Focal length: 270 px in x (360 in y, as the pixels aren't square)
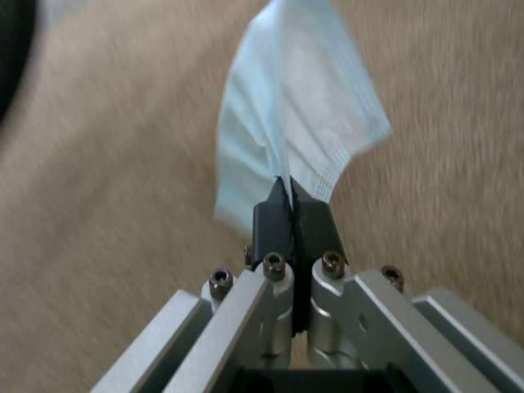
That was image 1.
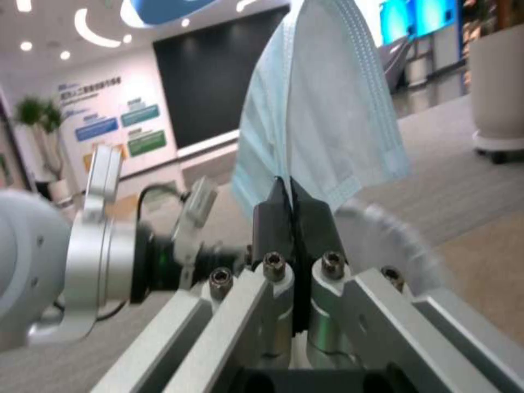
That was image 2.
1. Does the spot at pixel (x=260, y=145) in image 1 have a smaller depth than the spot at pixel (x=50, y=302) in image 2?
yes
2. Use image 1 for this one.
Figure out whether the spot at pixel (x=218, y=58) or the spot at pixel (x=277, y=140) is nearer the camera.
the spot at pixel (x=277, y=140)
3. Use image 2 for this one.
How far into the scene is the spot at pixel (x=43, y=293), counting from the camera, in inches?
8.8 inches
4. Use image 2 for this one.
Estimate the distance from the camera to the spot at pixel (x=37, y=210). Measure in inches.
9.0 inches
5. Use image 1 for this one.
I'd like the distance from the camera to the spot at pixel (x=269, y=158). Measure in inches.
6.5 inches
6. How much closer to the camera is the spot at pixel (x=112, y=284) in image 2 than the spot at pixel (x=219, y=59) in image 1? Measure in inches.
4.3 inches
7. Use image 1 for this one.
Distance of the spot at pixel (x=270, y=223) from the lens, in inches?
4.5 inches
